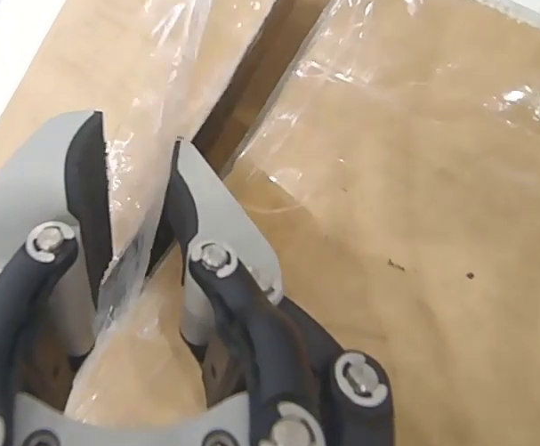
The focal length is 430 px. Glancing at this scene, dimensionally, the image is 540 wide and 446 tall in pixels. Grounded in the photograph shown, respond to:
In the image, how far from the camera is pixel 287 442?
6.7 centimetres

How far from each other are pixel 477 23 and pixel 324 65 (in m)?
0.042

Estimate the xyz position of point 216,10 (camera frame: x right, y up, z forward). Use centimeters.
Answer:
(-1.6, 7.5, 14.3)

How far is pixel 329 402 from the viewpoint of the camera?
81 mm

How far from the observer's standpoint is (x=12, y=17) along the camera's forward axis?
40.0cm

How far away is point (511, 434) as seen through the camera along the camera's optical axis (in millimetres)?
126

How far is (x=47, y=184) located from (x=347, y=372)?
0.074 metres

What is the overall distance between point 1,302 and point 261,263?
0.056m

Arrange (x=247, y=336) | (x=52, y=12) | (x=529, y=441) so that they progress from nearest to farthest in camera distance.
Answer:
(x=247, y=336) → (x=529, y=441) → (x=52, y=12)

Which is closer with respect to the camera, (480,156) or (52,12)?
(480,156)

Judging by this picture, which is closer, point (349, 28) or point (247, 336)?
point (247, 336)

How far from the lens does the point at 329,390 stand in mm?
82

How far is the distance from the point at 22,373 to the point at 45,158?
0.053m

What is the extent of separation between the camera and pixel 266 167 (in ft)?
0.459

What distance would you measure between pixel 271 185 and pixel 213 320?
0.190 ft

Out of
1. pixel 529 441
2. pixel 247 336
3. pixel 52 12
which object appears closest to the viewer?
pixel 247 336

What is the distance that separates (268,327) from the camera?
0.084 metres

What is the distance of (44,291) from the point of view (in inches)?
3.05

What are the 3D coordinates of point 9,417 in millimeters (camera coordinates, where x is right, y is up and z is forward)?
(-37, -29, 58)

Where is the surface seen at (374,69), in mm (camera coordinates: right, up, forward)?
(32, 46, 136)

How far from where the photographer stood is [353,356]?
87 mm

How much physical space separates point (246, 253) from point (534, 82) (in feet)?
0.296
